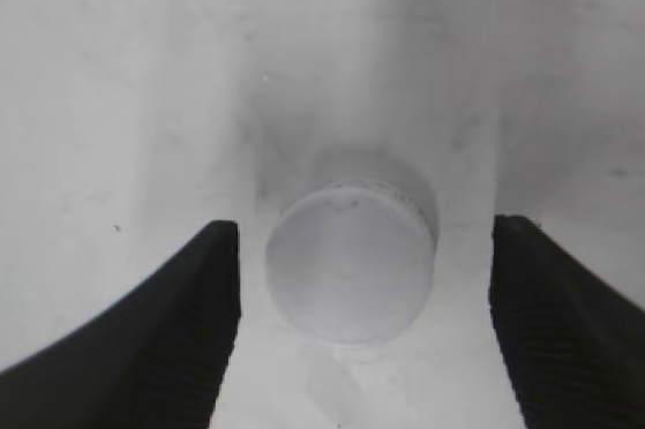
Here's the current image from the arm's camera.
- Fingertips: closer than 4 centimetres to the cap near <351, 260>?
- Yep.
